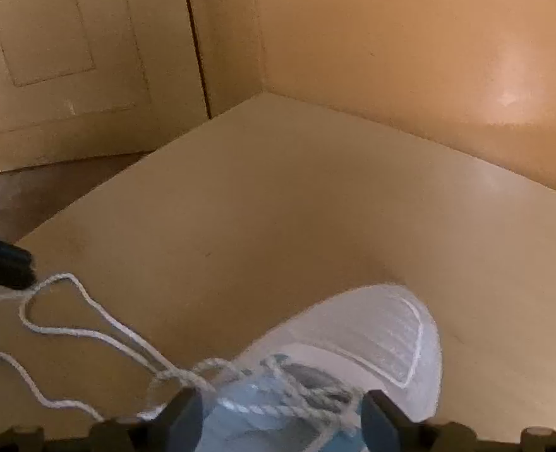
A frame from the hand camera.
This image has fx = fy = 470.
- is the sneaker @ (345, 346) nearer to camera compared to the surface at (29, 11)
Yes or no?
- Yes.
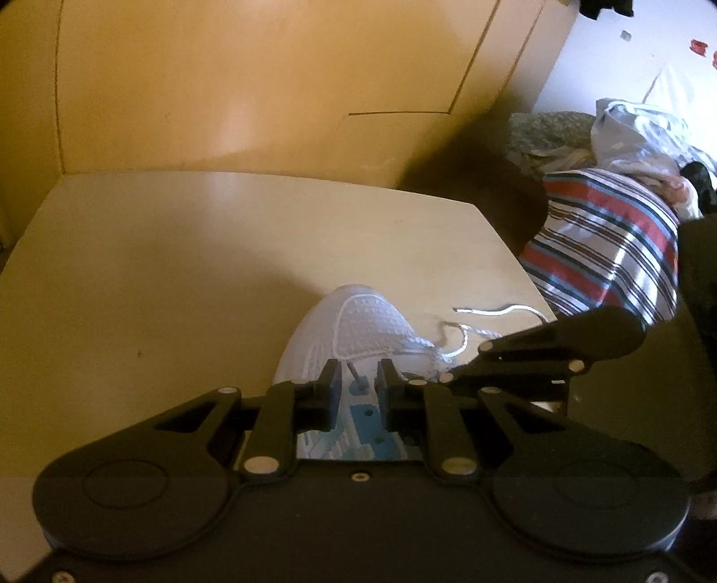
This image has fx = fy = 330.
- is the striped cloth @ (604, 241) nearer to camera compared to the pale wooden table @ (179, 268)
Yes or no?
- No.
